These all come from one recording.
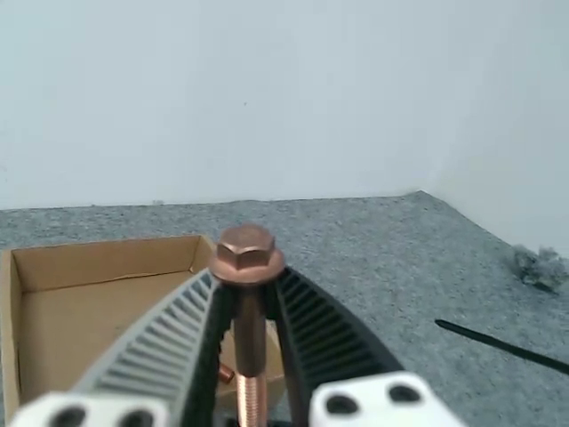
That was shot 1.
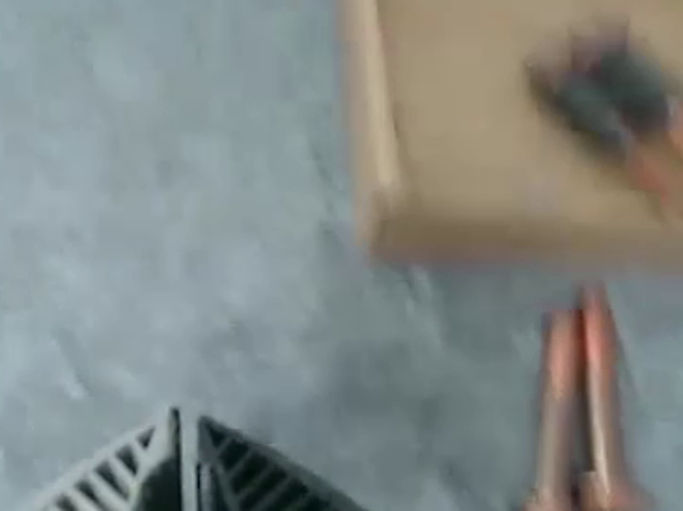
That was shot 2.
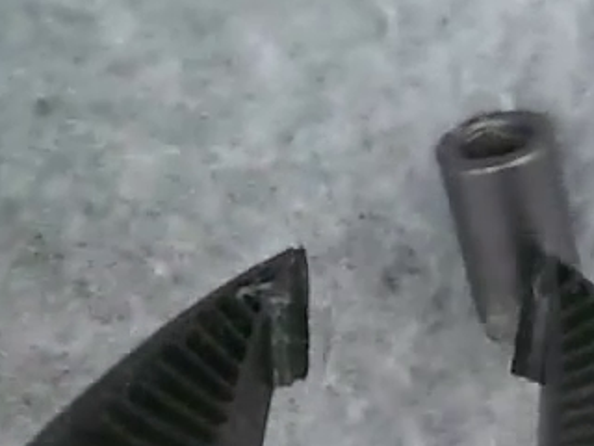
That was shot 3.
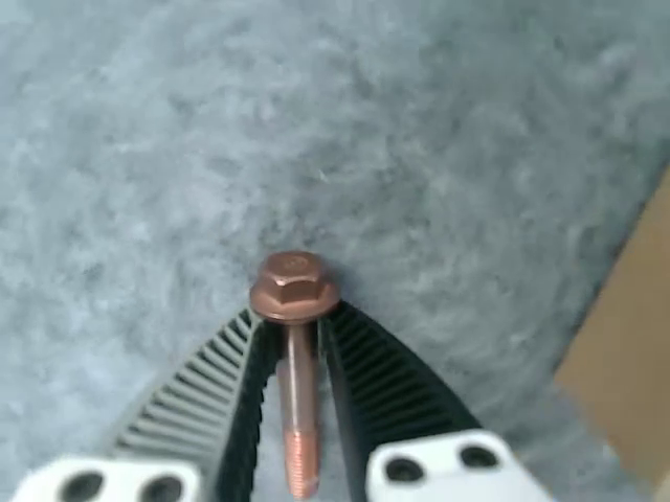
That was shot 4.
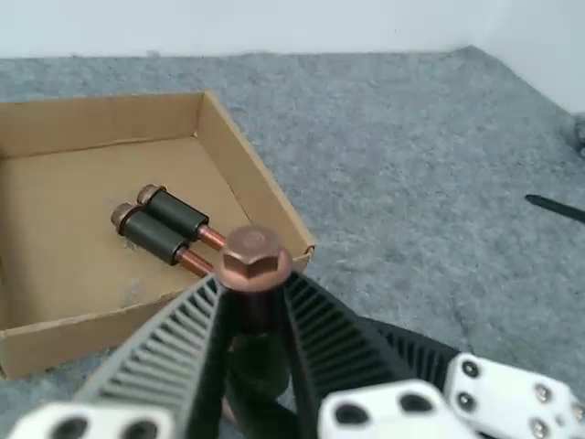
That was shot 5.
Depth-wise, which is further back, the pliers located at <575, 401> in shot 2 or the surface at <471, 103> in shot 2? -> surface at <471, 103> in shot 2
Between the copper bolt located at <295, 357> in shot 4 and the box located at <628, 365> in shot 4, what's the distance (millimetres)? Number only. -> 73
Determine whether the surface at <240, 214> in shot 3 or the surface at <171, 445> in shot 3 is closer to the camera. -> surface at <171, 445> in shot 3
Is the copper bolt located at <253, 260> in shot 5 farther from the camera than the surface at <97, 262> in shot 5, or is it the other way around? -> surface at <97, 262> in shot 5
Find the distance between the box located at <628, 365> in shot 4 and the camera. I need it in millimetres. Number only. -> 101
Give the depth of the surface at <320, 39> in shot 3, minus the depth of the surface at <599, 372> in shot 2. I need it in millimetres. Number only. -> -100
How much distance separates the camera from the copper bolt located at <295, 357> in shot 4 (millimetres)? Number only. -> 113
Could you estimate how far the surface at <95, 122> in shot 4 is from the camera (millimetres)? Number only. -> 95
